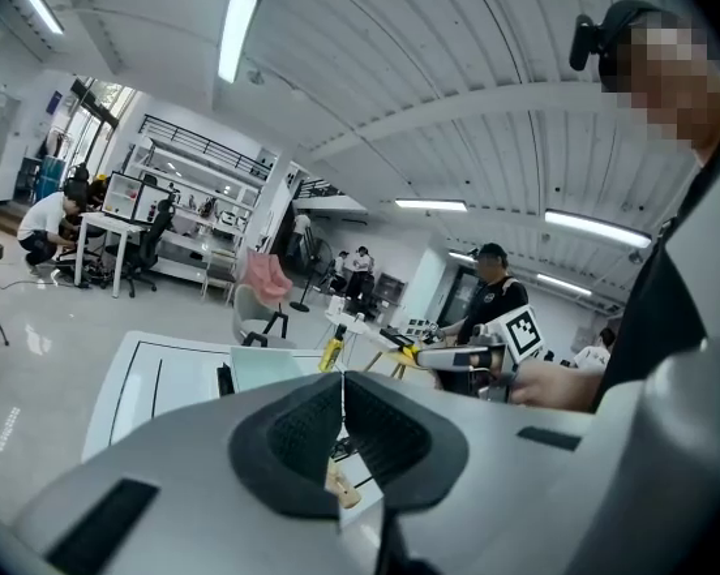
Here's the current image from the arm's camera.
> Is pixel (317, 133) more distant from the camera than 500 cm?
no
> Is pixel (498, 196) at a shallower depth than pixel (398, 440)?
no
> What depth does the camera see pixel (492, 206) at?
266 cm
> Could you work out the distance between pixel (492, 206) and pixel (398, 440)?
356 cm
